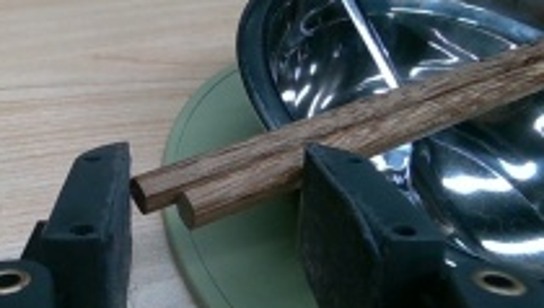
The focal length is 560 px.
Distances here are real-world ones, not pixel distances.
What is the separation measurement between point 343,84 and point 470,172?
4.5 cm

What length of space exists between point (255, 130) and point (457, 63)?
0.228 ft

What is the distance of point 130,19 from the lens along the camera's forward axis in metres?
0.22

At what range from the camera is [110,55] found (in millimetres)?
206

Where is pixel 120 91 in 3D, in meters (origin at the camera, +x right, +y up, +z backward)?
(-0.054, 0.022, -0.194)

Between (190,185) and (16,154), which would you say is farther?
(16,154)

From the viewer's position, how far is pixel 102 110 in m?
0.19

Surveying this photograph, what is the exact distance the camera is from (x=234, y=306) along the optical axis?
145mm

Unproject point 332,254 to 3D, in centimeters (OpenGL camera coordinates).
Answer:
(0.9, -1.6, -9.0)

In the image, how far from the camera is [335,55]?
0.18 metres

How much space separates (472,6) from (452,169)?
0.06 m

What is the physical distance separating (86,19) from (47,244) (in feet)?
0.55

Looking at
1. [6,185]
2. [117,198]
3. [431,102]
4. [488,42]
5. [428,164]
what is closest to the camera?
[117,198]

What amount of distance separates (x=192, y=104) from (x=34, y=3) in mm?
85

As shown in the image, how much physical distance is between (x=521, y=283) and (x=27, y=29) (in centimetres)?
19.0

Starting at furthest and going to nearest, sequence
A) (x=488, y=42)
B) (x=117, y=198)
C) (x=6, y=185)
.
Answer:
(x=488, y=42) → (x=6, y=185) → (x=117, y=198)

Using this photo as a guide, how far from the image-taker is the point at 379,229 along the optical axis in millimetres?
78

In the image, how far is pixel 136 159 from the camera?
175mm

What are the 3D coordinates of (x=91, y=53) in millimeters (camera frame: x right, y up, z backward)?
(-68, 38, -204)

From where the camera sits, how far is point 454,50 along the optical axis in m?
0.20

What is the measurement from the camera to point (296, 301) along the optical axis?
15.1 cm

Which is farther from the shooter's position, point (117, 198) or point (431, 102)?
point (431, 102)

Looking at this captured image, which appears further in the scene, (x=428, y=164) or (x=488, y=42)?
(x=488, y=42)
